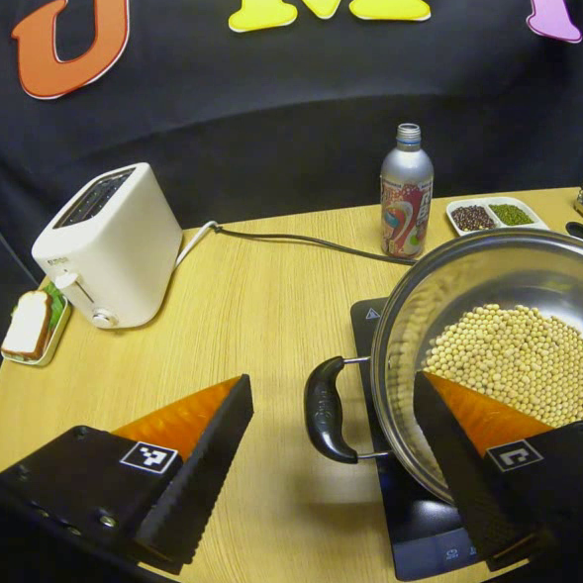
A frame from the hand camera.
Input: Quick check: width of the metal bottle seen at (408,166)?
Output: 5.7 centimetres
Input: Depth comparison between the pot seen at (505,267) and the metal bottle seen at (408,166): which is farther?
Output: The metal bottle
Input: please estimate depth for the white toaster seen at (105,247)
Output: 27.4 centimetres
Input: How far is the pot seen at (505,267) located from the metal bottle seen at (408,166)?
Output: 16.0 centimetres
